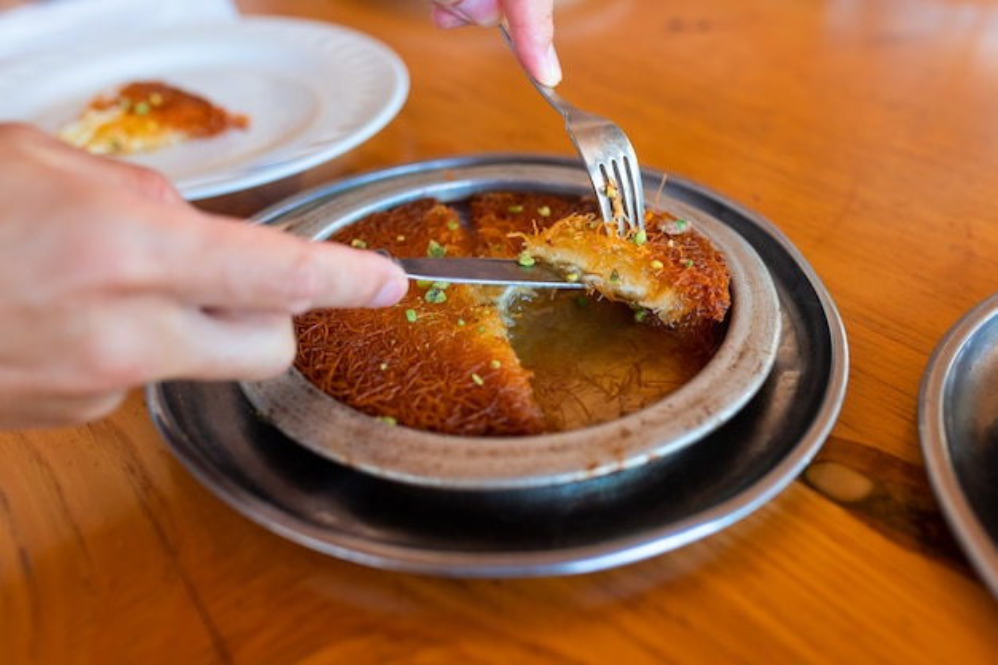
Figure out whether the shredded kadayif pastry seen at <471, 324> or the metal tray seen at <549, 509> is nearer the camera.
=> The metal tray.
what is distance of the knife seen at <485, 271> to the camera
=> 36.7 centimeters.
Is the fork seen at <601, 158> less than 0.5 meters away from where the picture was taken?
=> Yes.
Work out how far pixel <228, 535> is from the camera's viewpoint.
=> 31.5 centimeters.
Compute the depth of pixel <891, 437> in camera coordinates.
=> 33.7 centimeters.
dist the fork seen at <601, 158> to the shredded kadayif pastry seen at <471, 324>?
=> 7.9 centimeters.
